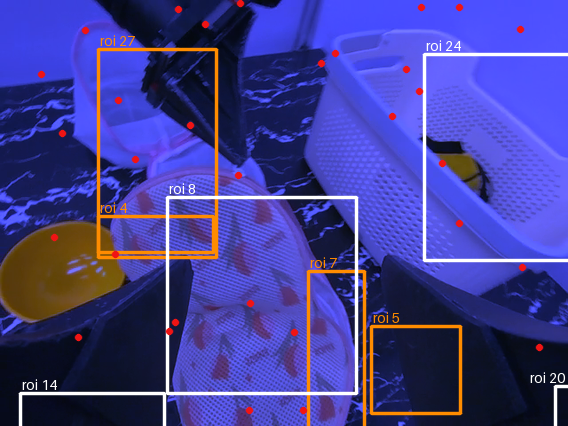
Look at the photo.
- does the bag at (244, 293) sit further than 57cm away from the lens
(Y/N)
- N
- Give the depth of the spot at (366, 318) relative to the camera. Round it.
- 45cm
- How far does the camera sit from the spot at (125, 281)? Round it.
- 37cm
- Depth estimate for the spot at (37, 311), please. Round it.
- 32cm
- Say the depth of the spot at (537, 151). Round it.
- 50cm
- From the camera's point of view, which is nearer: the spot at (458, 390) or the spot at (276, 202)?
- The spot at (458, 390)
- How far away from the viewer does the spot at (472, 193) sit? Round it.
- 33cm
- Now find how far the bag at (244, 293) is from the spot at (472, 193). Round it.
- 23cm
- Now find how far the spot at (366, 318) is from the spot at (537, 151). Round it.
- 35cm
